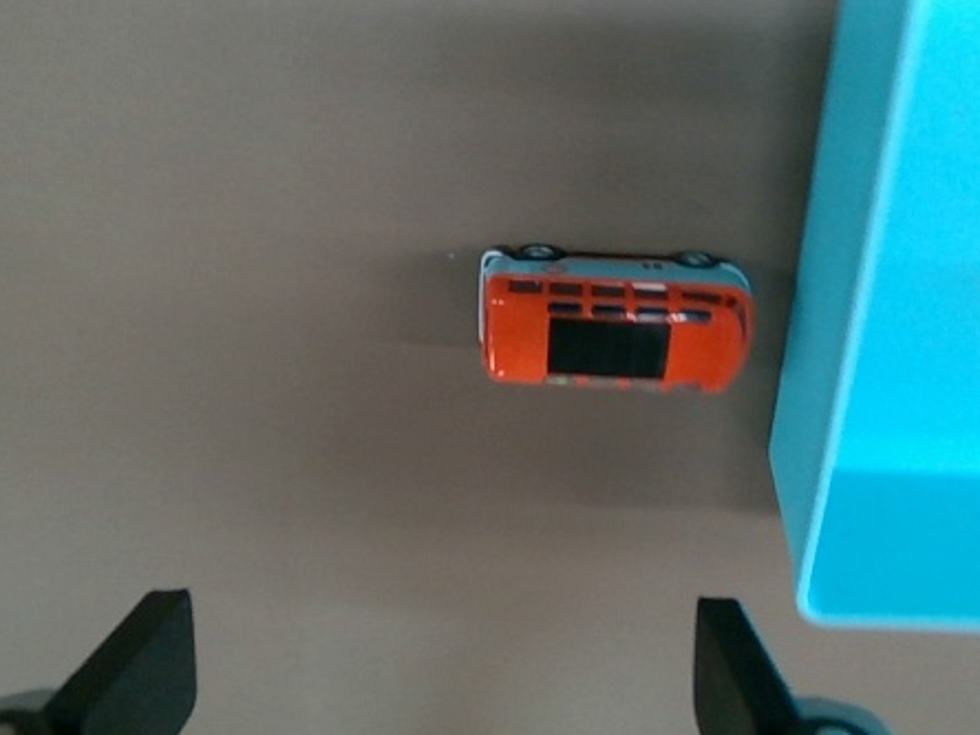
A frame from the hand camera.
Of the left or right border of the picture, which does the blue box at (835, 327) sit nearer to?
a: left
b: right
b

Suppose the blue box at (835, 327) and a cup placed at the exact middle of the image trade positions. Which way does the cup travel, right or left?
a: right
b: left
a

